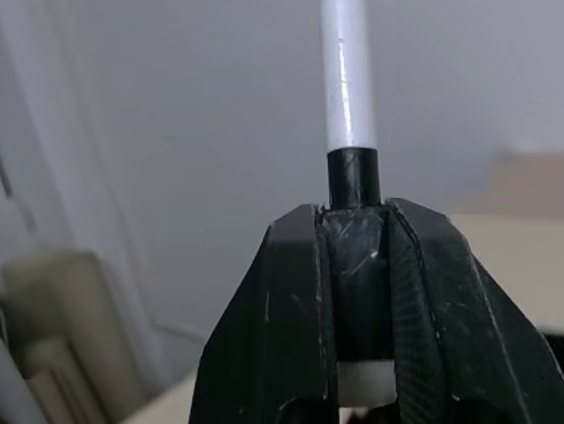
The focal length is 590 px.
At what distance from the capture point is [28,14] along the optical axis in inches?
46.02

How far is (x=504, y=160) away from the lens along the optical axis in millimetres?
660

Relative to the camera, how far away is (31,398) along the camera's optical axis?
1.164 meters

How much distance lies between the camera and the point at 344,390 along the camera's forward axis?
0.086 meters

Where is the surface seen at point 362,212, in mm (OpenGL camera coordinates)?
(13, 0, -91)

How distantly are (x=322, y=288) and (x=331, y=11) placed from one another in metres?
0.053

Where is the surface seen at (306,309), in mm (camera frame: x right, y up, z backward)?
(3, -11, -68)

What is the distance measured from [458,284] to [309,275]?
1.8cm

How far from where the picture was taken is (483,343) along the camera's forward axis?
0.063m

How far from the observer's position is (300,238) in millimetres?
80

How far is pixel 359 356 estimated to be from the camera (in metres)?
0.086

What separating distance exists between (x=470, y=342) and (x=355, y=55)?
0.055 metres

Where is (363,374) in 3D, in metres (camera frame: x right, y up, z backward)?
(0.012, -0.024, -0.086)

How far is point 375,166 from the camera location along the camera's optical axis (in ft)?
0.321

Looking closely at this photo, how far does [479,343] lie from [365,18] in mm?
62

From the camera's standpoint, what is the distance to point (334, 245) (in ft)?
0.294
